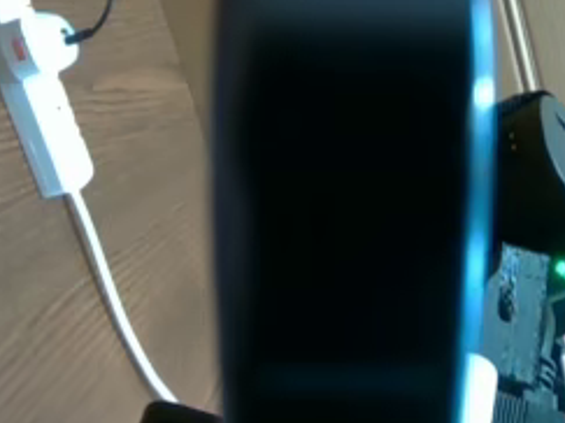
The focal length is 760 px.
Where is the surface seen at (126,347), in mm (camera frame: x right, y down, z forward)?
(-148, 130, 741)

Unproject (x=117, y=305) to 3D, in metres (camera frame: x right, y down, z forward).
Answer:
(-0.155, 0.089, 0.731)

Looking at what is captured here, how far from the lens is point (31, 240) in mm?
641

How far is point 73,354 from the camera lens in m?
0.662

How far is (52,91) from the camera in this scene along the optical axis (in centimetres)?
66.6

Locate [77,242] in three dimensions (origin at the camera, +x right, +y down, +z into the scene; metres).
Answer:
(-0.184, 0.028, 0.701)

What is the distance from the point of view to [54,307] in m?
0.652

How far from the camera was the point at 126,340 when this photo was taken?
29.06 inches

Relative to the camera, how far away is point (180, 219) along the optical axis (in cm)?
91.4

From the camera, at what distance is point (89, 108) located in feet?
2.543

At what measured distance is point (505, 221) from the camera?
0.206 metres

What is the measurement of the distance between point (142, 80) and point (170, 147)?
8.7 centimetres

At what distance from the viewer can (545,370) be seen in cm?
14.3

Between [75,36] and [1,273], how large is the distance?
205 millimetres

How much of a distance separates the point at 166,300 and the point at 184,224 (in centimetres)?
11.9
